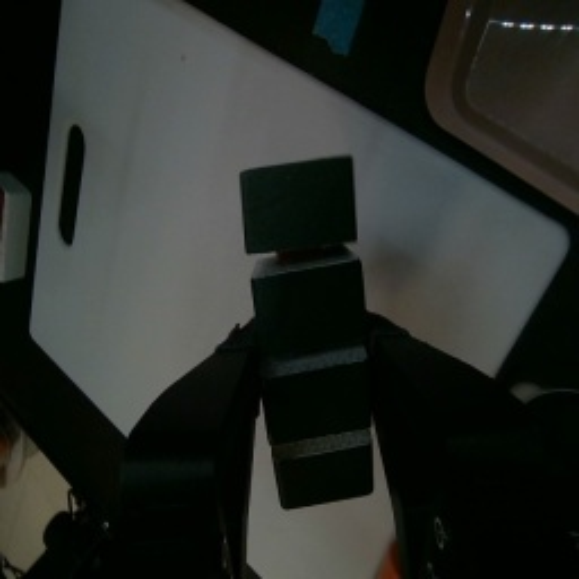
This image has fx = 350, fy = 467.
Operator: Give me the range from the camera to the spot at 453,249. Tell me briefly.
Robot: It's about 20.1cm away.
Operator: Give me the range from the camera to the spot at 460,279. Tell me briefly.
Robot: It's about 20.2cm away.
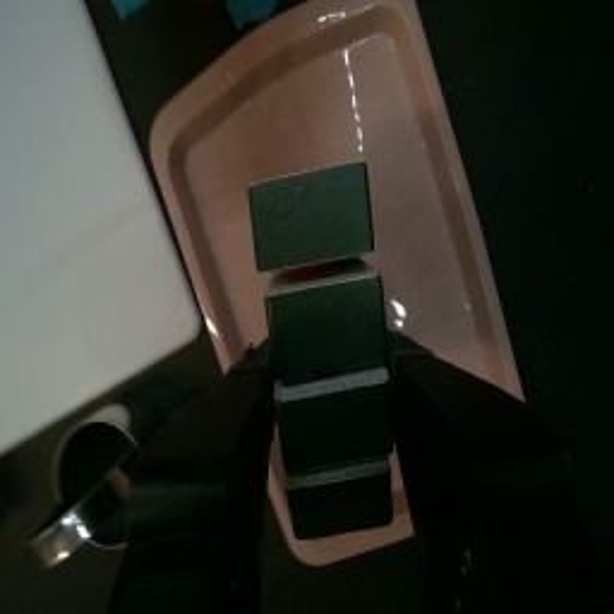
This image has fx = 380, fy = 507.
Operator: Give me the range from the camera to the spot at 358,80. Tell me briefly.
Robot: It's about 20.4cm away.
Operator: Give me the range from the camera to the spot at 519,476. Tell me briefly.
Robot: It's about 7.1cm away.
